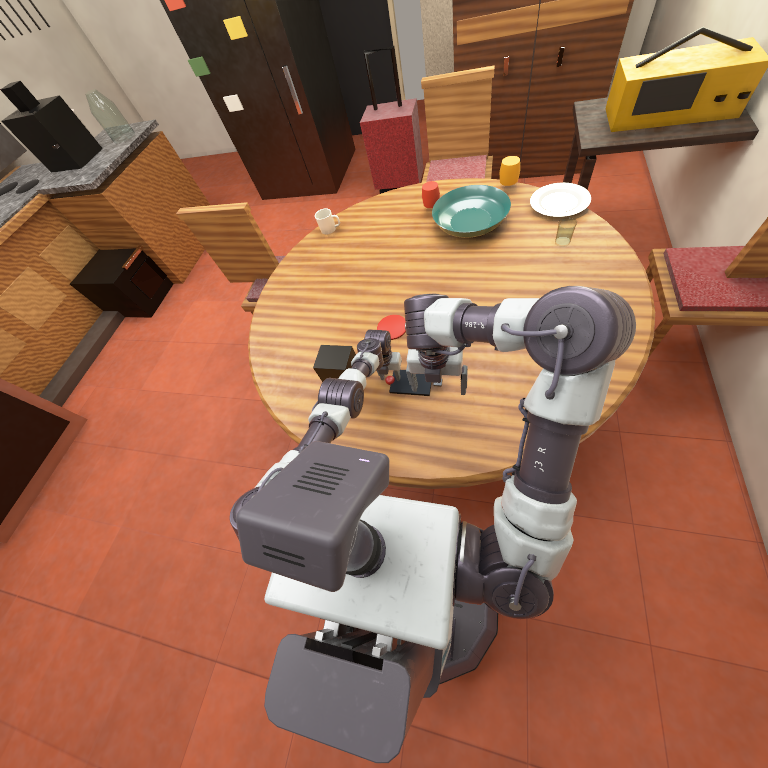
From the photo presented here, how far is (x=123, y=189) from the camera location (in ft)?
8.687

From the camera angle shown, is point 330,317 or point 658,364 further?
point 658,364

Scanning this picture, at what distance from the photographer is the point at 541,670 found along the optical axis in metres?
1.387

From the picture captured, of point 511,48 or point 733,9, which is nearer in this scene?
point 733,9

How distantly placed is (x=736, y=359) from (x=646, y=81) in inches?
54.40

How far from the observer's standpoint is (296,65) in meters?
2.658

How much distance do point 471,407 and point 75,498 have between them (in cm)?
258.8

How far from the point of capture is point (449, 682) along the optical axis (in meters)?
1.423

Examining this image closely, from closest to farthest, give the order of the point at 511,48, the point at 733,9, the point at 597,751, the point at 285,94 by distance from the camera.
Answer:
the point at 597,751 → the point at 733,9 → the point at 511,48 → the point at 285,94

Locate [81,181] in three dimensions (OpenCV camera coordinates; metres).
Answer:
(-2.147, -1.437, 2.483)

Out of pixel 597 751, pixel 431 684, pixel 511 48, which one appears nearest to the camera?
pixel 431 684

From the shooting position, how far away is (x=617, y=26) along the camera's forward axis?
85.09 inches

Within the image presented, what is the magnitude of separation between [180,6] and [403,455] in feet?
10.943

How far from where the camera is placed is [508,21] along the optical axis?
7.314 feet

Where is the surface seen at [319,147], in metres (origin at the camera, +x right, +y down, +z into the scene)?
(-0.579, -2.123, 3.141)

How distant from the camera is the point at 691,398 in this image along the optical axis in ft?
5.927

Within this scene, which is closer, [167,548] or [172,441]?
[167,548]

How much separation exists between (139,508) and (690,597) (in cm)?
280.5

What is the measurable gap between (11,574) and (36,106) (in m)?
3.066

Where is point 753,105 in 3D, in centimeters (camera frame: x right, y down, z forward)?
(176.8, -133.2, 167.3)

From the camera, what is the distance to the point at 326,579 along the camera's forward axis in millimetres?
284

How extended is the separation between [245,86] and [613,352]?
369.2 centimetres

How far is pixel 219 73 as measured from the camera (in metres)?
2.792
